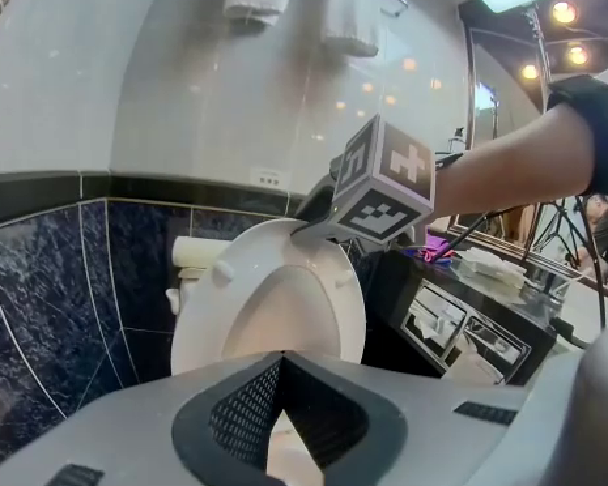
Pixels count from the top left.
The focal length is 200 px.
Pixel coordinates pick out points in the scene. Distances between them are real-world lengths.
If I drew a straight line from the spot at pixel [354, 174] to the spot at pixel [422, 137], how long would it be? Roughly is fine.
about 66 centimetres
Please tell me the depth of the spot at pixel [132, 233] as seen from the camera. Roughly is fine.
about 39 centimetres
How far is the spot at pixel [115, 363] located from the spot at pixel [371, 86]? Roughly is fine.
about 112 centimetres
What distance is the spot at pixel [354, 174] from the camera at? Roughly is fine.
about 15 centimetres
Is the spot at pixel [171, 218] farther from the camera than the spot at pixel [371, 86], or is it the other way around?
the spot at pixel [371, 86]
